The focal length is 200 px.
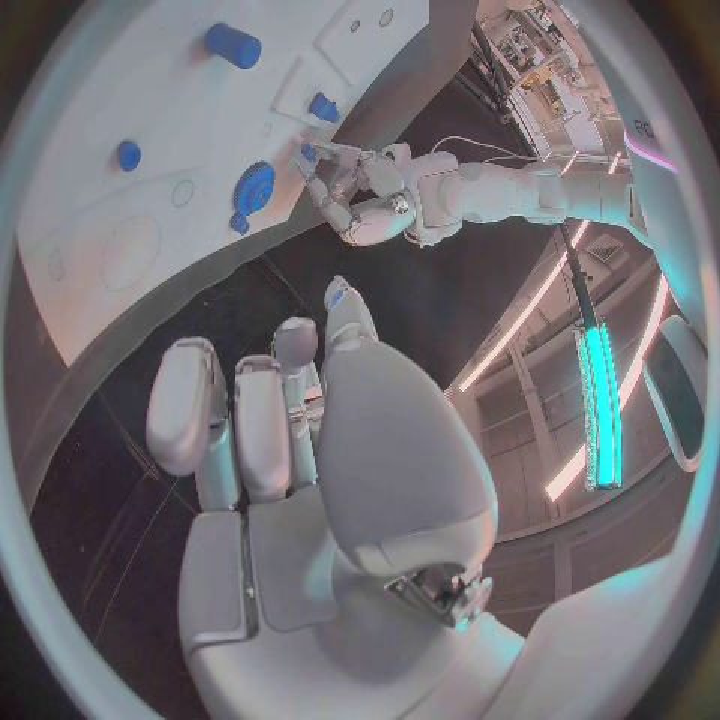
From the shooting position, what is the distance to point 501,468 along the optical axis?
2004 mm

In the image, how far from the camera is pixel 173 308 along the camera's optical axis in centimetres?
21.2

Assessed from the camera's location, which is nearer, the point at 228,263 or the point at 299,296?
the point at 228,263

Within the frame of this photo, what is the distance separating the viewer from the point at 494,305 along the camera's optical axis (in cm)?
102.9

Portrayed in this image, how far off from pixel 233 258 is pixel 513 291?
1.391 metres

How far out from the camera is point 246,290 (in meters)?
0.664

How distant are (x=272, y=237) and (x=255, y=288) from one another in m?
0.371

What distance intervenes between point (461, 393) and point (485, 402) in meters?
0.757

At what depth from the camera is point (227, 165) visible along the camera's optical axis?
14.6 cm

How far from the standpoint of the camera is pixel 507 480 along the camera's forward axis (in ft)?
6.039

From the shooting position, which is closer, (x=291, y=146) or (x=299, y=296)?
(x=291, y=146)

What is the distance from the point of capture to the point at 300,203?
37.1cm

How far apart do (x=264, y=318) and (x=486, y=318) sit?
1.212 metres

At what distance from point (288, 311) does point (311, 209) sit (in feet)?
1.361

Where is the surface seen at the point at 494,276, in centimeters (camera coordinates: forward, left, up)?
(94.7, -80.6, 37.4)

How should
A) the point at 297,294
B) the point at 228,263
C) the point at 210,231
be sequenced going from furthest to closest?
the point at 297,294
the point at 228,263
the point at 210,231

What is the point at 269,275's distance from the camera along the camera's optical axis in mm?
722

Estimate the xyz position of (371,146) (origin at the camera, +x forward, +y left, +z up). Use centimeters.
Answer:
(42.7, -5.0, 45.9)

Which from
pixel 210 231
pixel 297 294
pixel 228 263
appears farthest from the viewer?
pixel 297 294

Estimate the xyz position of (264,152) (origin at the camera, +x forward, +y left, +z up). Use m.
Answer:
(0.176, 0.104, 0.195)

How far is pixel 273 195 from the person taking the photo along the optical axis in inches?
10.48

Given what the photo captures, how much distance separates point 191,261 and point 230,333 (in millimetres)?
496

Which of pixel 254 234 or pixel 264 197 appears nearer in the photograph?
pixel 264 197
